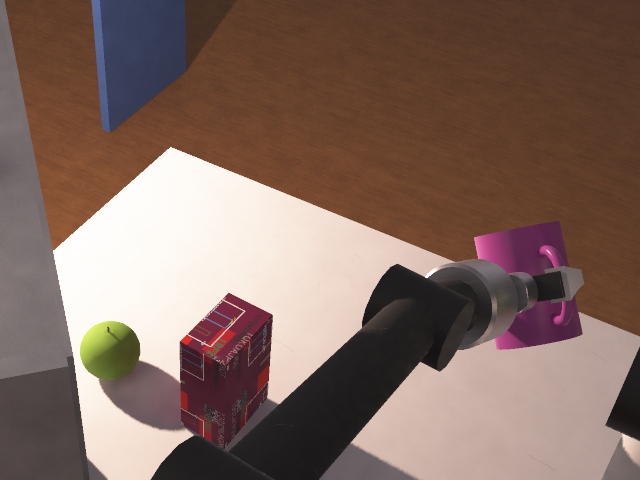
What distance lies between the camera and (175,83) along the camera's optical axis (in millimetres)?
3424

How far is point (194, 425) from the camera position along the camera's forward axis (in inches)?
48.40

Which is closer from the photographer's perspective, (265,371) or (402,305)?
(402,305)

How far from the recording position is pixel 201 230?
151.8 centimetres

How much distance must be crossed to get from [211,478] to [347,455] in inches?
31.03

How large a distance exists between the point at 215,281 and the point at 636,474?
909 mm

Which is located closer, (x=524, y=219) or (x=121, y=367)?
(x=121, y=367)

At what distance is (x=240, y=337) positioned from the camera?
3.785 feet

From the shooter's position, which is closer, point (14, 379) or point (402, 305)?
point (14, 379)

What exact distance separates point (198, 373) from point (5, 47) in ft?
1.77

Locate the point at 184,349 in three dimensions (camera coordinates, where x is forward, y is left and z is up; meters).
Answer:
(1.145, 0.155, -0.125)

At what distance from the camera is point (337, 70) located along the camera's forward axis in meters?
3.56

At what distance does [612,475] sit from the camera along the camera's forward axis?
0.63 m

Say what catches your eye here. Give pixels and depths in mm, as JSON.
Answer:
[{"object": "box", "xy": [225, 369], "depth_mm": 1124}]

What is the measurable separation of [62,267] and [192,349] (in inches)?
15.12

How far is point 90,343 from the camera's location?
4.108ft

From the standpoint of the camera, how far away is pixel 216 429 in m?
1.21

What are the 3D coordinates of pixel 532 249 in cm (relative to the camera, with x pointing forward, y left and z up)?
(94.4, -20.1, -0.9)
